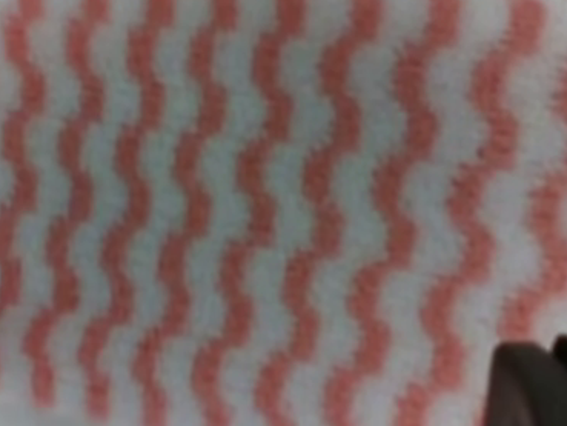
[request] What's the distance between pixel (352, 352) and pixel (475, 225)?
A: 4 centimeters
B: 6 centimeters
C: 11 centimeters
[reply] A
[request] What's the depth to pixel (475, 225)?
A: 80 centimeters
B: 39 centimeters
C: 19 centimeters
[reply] C
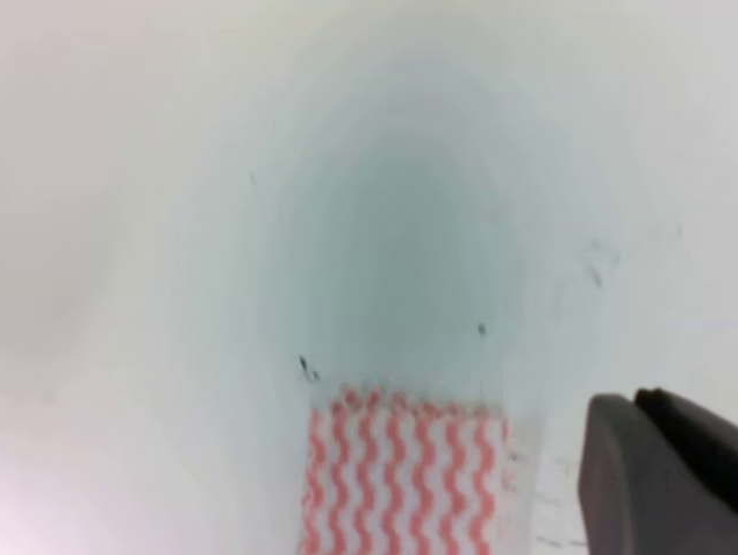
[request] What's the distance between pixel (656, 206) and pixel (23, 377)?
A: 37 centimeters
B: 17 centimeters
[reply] A
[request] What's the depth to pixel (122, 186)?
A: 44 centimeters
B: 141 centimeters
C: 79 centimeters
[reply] A
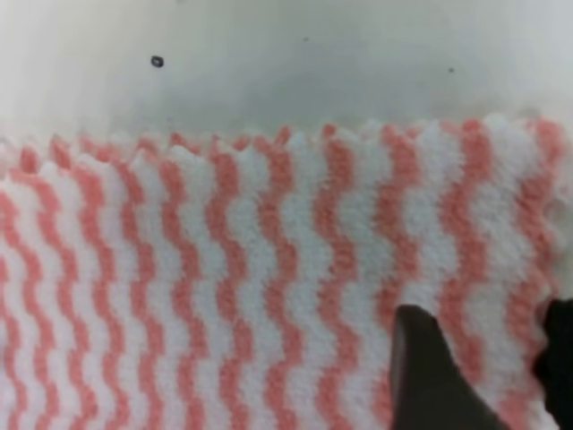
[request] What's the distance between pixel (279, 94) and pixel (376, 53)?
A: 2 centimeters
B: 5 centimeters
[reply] A
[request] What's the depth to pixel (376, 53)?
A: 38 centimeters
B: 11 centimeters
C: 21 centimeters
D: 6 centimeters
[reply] B
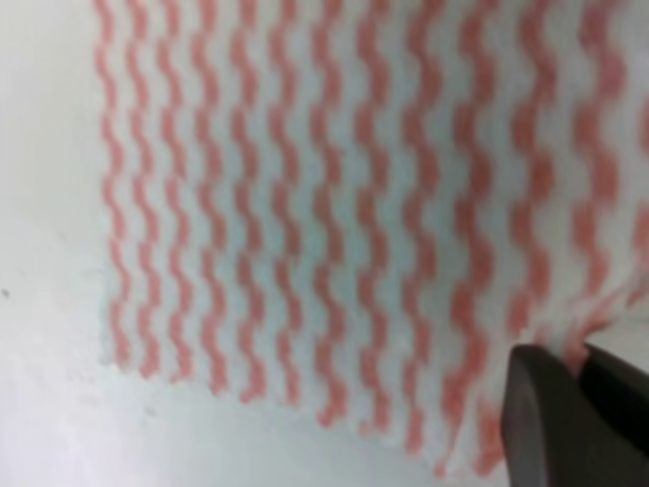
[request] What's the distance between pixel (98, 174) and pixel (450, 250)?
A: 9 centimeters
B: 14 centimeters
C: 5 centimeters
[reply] B
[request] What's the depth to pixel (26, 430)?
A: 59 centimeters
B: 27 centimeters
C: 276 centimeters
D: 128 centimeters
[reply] B
